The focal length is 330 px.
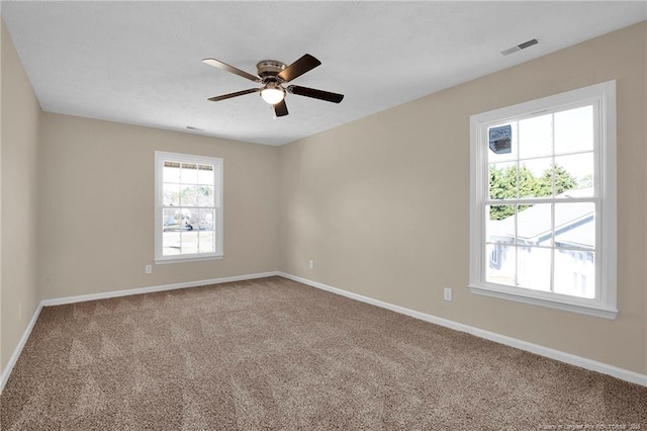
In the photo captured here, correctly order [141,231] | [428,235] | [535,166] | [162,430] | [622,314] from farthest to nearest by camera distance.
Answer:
[141,231] > [428,235] > [535,166] > [622,314] > [162,430]

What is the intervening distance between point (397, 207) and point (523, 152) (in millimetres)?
1487

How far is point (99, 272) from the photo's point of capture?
4645mm

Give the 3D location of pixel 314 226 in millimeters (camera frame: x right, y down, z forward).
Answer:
(-145, 179, 5504)

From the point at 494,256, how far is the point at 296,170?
3.71 metres

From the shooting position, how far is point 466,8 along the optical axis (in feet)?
7.07

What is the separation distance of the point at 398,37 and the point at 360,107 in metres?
1.65

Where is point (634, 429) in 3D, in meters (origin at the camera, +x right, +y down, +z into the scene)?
(1.78, 1.22, 1.87)

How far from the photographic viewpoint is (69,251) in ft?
14.5

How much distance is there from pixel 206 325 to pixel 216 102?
2591mm

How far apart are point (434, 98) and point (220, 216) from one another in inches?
154

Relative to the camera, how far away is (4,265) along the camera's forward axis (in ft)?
7.79

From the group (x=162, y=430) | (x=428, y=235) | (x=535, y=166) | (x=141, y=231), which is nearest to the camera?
(x=162, y=430)

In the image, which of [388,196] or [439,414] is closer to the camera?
[439,414]

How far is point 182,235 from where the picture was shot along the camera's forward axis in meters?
5.40

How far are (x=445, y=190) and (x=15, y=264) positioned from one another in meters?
4.05

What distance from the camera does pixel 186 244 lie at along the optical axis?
544cm

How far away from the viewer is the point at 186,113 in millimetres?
4340

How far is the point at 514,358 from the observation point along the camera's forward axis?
275 centimetres

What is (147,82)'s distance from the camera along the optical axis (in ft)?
10.9

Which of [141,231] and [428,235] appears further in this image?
[141,231]

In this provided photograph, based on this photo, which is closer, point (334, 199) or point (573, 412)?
point (573, 412)

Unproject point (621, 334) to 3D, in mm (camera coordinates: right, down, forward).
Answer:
(2187, 873, 2398)
